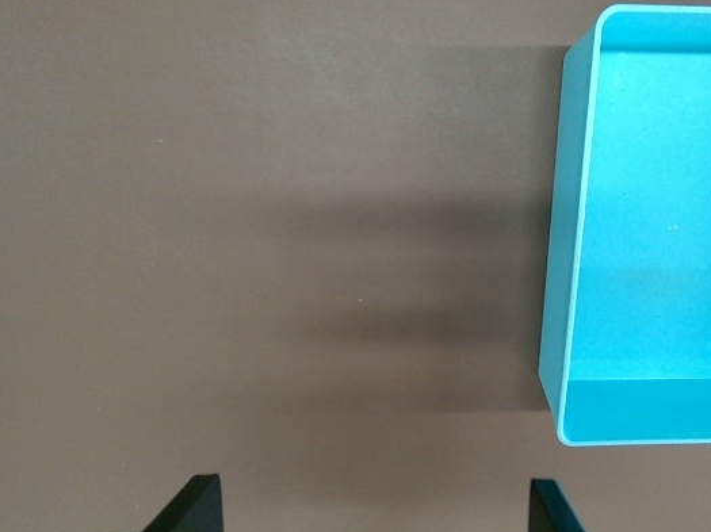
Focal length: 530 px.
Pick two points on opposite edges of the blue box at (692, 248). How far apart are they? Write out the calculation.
Actual size ~ 32.5 cm
Edge pixels: (692, 7), (692, 441)
Size in pixels = 441 - 7 = 434 px
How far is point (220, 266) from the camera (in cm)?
47.6
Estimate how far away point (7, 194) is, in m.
0.45
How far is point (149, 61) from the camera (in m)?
0.43
